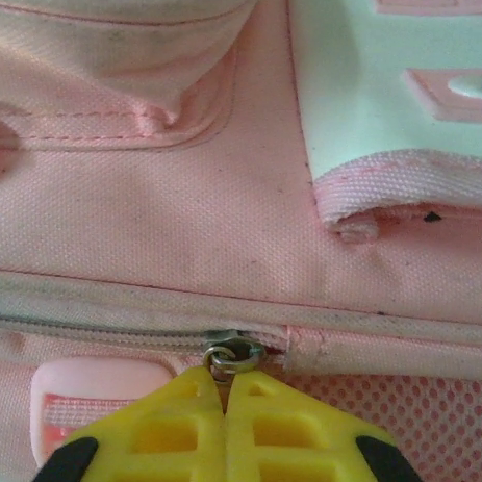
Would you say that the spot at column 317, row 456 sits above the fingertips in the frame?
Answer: No
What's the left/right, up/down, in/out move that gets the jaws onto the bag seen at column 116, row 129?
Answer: Left: 2.7 centimetres / up: 5.1 centimetres / forward: 3.9 centimetres
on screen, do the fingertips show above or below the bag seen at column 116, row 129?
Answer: Below
